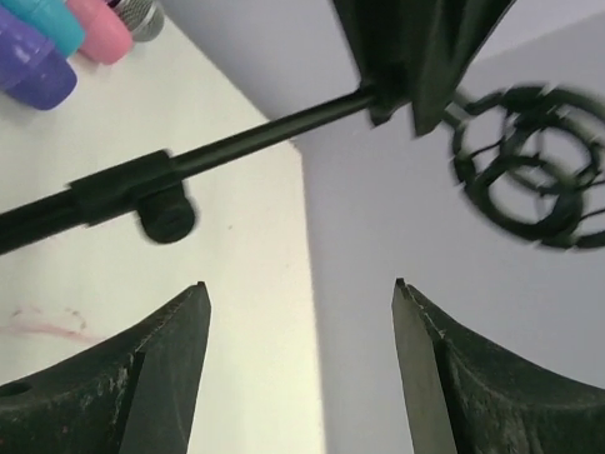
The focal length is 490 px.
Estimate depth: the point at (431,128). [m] 0.240 metres
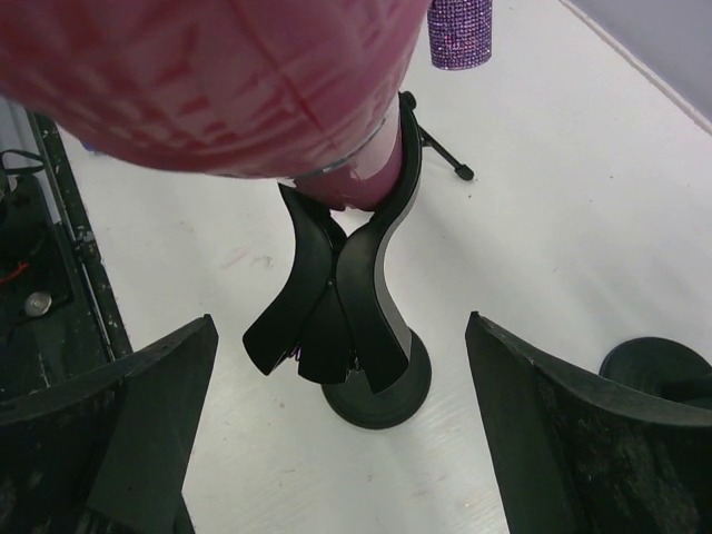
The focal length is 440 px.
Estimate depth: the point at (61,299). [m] 0.483 metres
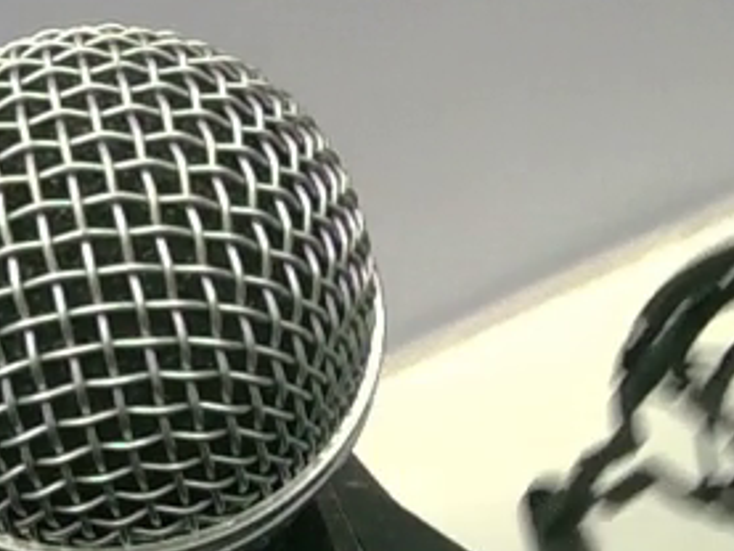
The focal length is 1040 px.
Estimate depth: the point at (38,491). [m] 0.076 metres
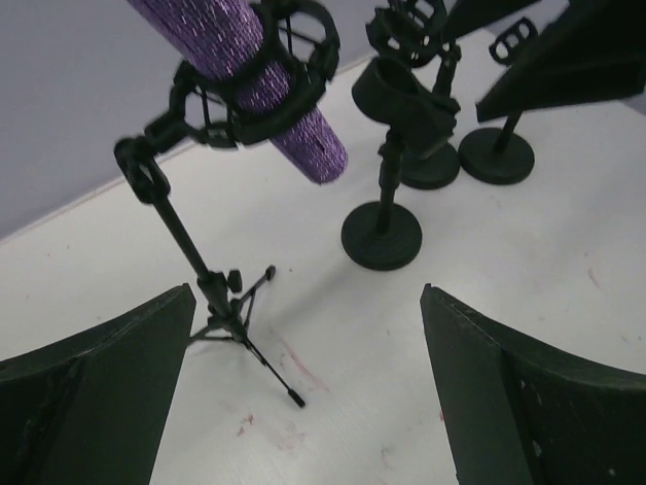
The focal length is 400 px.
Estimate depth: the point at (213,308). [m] 0.398 metres
